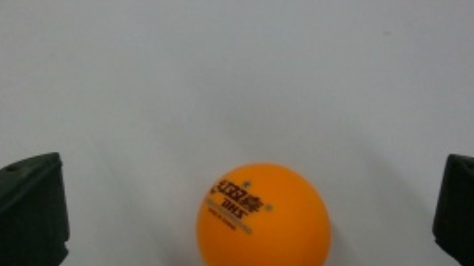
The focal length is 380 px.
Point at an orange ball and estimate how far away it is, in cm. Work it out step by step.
Pixel: (263, 235)
Edge pixels: (196, 231), (329, 231)
Size in pixels = 329 − 196 = 133 px
Real size ≈ 3.6 cm
Distance = focal length × real size ÷ size in pixels = 380 × 3.6 ÷ 133 = 10.3 cm
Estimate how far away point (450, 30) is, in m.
0.180
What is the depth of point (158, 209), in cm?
13.6
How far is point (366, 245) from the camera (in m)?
0.132
